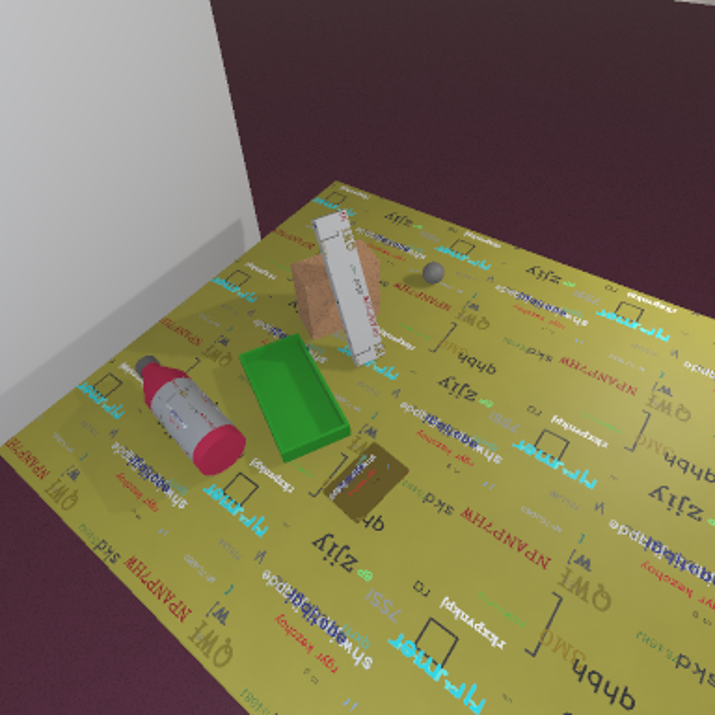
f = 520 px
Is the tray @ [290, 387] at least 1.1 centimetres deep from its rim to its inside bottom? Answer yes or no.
yes

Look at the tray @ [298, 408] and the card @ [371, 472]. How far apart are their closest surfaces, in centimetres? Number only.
2.6

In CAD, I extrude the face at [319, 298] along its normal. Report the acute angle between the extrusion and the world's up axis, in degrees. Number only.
90

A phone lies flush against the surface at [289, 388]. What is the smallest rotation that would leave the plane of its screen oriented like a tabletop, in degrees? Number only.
0

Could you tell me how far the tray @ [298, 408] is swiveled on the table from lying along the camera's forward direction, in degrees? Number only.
24

